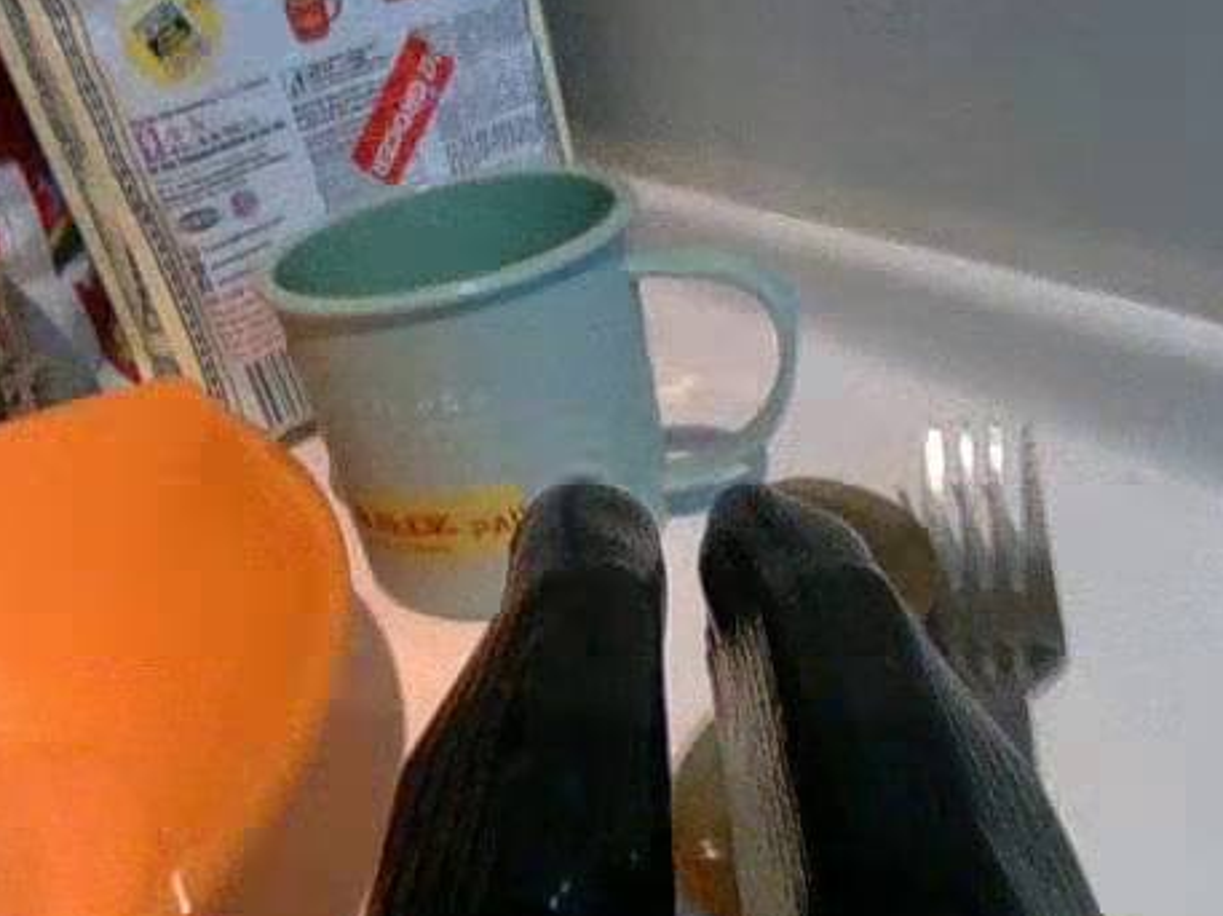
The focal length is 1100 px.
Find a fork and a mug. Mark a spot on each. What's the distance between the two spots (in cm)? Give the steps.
Fork: pixel (999, 609), depth ≈ 21.2 cm
Mug: pixel (464, 322), depth ≈ 20.3 cm
Difference across the image ≈ 11.7 cm
Depth difference = 21.2 - 20.3 = 0.9 cm
Total distance = √(difference across the image² + depth difference²) = √(11.7² + 0.9²) = 11.7 cm
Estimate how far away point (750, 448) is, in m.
0.27
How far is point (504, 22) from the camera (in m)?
0.33
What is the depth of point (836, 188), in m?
0.31
